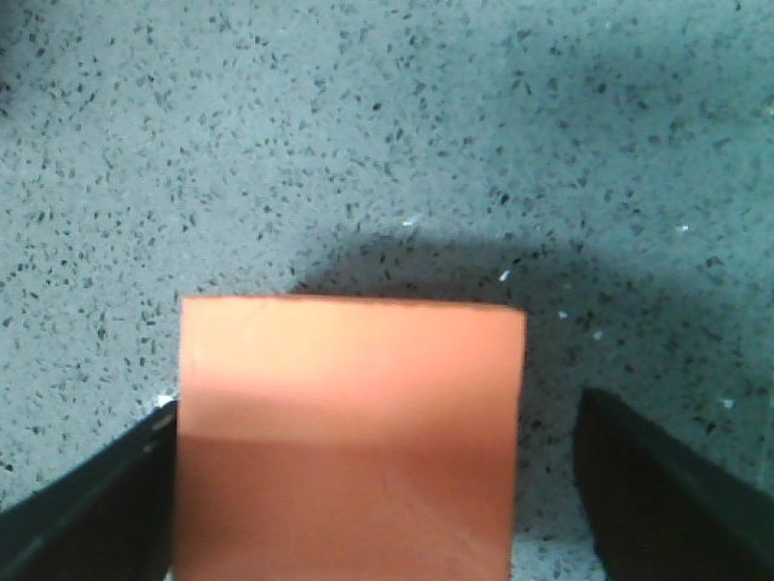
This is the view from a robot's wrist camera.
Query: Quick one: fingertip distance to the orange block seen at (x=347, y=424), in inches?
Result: Distance is 1.1 inches.
